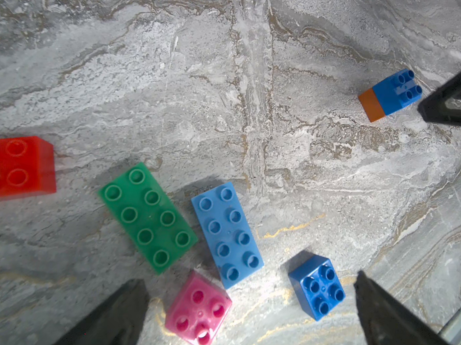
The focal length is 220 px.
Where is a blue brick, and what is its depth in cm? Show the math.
Pixel: (217, 206)
Endpoints: (207, 243), (249, 226)
Apparent size = √((249 - 207)² + (243 - 226)²) = 45 px
Physical size ≈ 3.1 cm
Depth = focal length × physical size / apparent size = 220 × 3.1 / 45 = 15.2 cm
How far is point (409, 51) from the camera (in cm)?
28.6
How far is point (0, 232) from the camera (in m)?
0.14
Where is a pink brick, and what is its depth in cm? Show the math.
Pixel: (195, 315)
Endpoints: (176, 297), (221, 324)
Apparent size = √((221 - 176)² + (324 - 297)²) = 52 px
Physical size ≈ 3.4 cm
Depth = focal length × physical size / apparent size = 220 × 3.4 / 52 = 14.4 cm
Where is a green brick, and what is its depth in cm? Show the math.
Pixel: (135, 198)
Endpoints: (119, 176), (178, 257)
Apparent size = √((178 - 119)² + (257 - 176)²) = 100 px
Physical size ≈ 6.2 cm
Depth = focal length × physical size / apparent size = 220 × 6.2 / 100 = 13.6 cm
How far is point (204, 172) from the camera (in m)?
0.18
